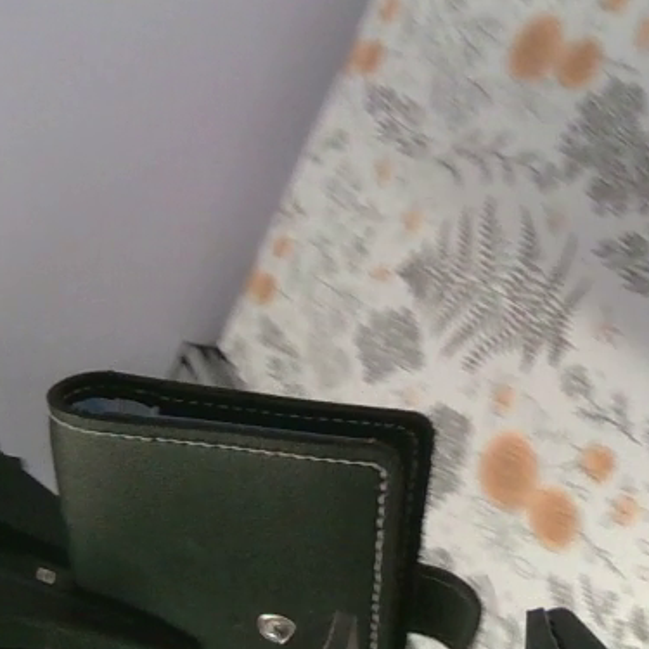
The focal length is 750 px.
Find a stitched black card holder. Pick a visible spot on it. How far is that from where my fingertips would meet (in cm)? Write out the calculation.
Where the fingertips would meet: pixel (450, 648), depth ≈ 9.5 cm
Stitched black card holder: pixel (241, 494), depth ≈ 14.4 cm
Ahead = object depth - fingertip depth = 14.4 - 9.5 = 4.9 cm
Right of the fingertips ≈ -4.0 cm
Down from the fingertips ≈ -1.3 cm
Straight-line distance = √(ahead² + right² + down²) = √(4.9² + (-4.0)² + (-1.3)²) = 6.5 cm
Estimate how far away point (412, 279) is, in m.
0.489
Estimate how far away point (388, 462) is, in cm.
13.9
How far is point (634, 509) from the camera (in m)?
0.345
